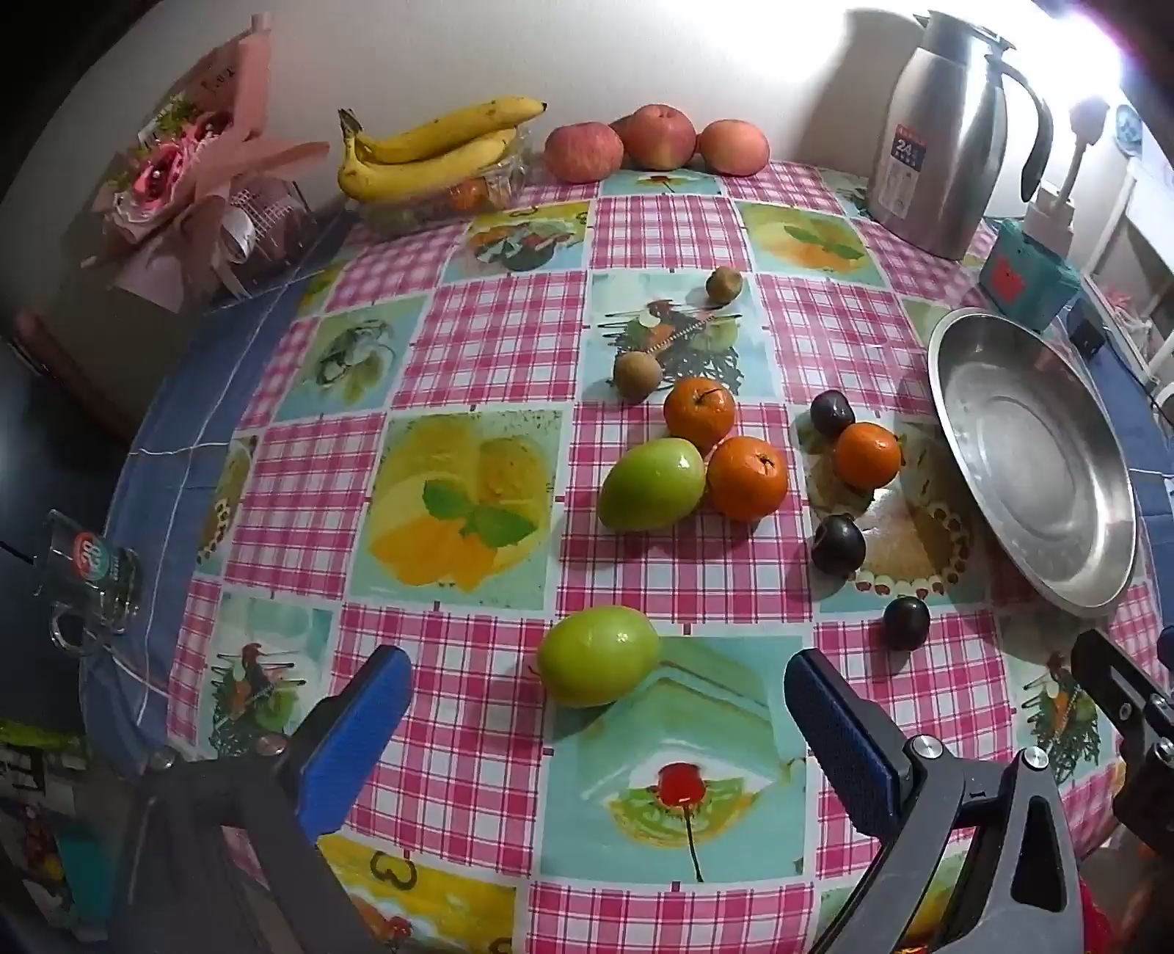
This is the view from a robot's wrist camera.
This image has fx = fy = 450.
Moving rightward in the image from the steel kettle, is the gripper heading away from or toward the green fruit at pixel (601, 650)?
away from
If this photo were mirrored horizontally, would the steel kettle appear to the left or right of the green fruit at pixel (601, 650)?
left
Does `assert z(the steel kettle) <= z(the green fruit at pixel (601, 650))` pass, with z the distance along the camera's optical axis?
no
